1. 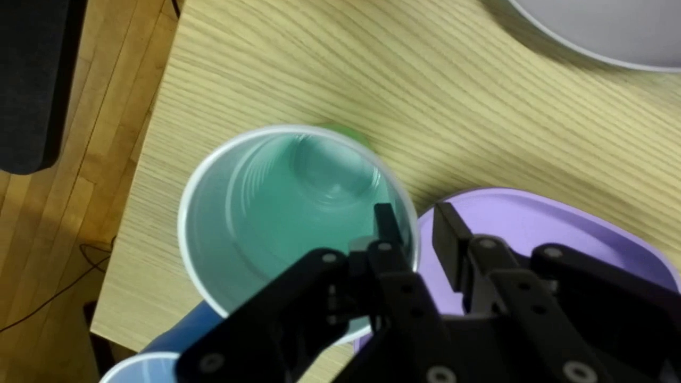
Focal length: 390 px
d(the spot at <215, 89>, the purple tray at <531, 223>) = 222 millimetres
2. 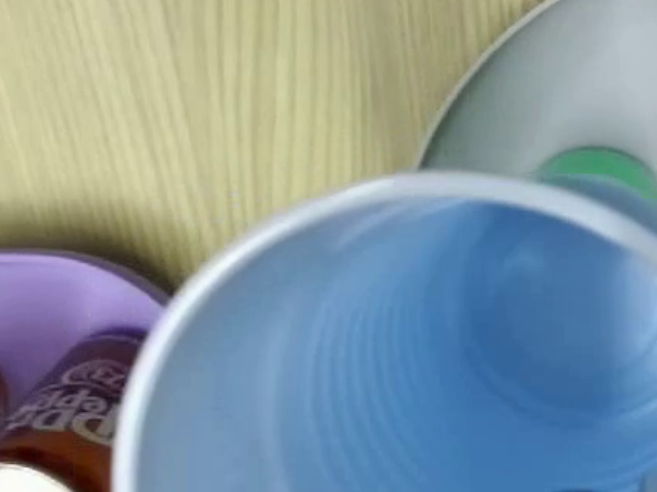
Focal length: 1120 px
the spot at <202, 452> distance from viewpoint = 178 millimetres
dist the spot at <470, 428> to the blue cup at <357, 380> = 38 millimetres
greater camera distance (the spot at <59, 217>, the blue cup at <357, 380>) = the spot at <59, 217>
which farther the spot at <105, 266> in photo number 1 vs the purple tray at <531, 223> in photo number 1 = the spot at <105, 266> in photo number 1
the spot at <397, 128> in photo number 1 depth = 247 millimetres
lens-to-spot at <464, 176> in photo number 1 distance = 252 millimetres
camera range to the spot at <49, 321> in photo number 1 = 1272 millimetres
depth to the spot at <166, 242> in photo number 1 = 289 millimetres
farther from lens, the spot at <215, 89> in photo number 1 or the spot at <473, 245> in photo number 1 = the spot at <215, 89> in photo number 1
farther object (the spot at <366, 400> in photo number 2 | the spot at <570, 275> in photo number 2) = the spot at <570, 275> in photo number 2
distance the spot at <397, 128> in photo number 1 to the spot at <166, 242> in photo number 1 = 188 millimetres
